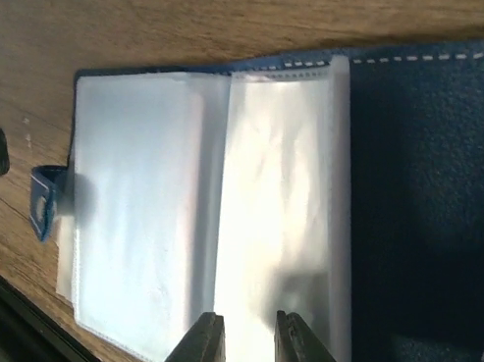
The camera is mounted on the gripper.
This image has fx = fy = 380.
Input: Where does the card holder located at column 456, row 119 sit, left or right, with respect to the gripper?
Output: right
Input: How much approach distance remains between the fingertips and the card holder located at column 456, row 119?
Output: 14 mm
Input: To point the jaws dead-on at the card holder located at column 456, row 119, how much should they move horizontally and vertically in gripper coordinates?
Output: right 46 mm / up 51 mm
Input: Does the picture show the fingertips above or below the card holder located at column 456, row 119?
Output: below
